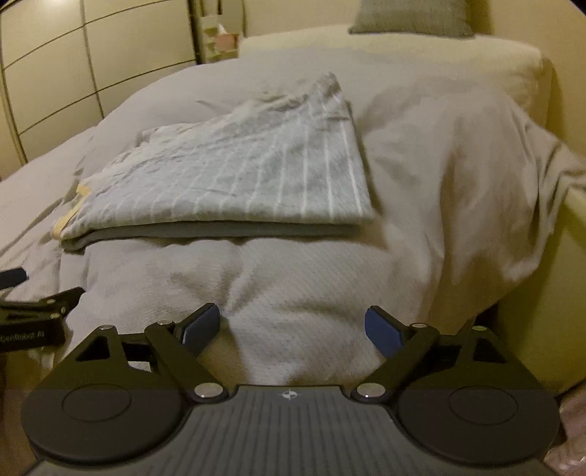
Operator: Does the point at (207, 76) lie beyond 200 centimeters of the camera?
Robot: no
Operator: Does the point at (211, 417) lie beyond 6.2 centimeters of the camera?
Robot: no
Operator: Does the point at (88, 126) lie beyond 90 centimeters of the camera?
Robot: yes
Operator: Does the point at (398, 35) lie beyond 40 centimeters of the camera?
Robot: yes
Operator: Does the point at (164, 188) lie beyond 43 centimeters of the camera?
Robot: no
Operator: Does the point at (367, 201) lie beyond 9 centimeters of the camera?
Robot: yes
